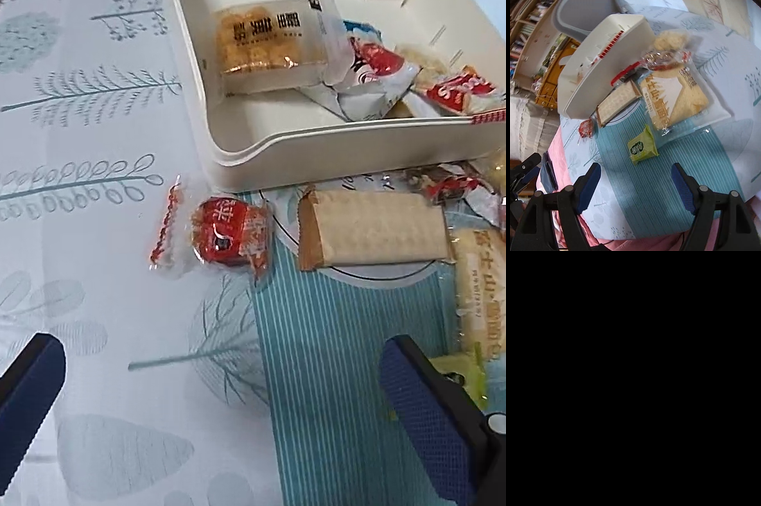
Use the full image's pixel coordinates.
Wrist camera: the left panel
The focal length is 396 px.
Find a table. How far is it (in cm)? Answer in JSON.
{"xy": [91, 244], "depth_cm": 25.9}
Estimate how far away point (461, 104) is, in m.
0.239
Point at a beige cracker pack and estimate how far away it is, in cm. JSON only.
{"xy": [371, 227], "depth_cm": 26.7}
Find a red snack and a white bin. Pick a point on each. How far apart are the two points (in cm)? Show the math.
Red snack: pixel (230, 234), depth ≈ 24.0 cm
White bin: pixel (349, 153), depth ≈ 24.4 cm
Offset across the image ≈ 9.4 cm
Depth offset = 24.4 - 24.0 = 0.4 cm
Total distance = √(offset across the image² + depth offset²) = √(9.4² + 0.4²) = 9.4 cm
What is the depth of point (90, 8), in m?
0.337
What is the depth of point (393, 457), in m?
0.228
